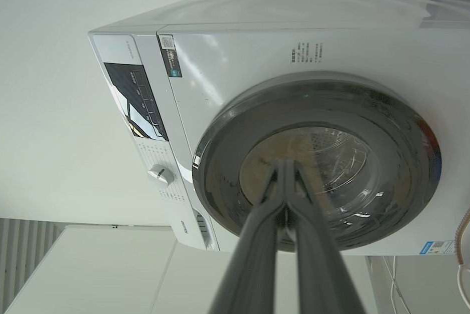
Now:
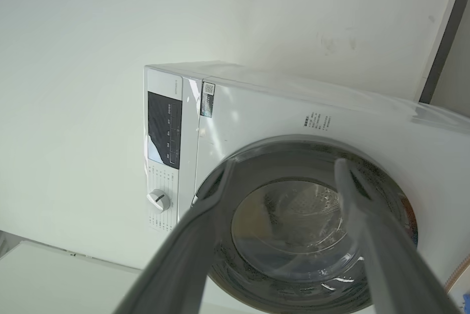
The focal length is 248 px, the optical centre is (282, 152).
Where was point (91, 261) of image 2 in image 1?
[133, 229]
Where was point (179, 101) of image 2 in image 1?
[140, 66]
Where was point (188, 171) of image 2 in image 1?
[179, 141]
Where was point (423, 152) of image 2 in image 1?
[442, 63]
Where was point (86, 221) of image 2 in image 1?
[115, 197]
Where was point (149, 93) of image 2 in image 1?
[106, 65]
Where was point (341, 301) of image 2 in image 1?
[366, 233]
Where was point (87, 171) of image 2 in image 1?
[96, 152]
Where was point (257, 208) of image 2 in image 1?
[263, 162]
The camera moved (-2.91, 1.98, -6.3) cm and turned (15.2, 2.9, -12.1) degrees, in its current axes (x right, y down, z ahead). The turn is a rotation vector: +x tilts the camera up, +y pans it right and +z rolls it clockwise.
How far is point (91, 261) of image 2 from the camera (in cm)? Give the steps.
In image 1: (133, 229)
Lens distortion: too large to triangulate
Depth by eye ~ 150.4 cm
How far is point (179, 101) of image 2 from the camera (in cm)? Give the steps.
In image 1: (140, 66)
Lens distortion: small
Corrected for the turn = (140, 66) rotated by (-15.2, -2.9, 12.1) degrees = (147, 106)
Parallax in x = 147 - 179 = -32 px
Pixels from centre = 147 - 282 = -135 px
Depth = (focal length * move right - pixels from centre * move ahead) / parallax = (248 * (-2.91) - (-135) * (-6.3)) / (-32) = (-721.68 - 850.5) / (-32) = -1572.18 / (-32) = 49.1 cm
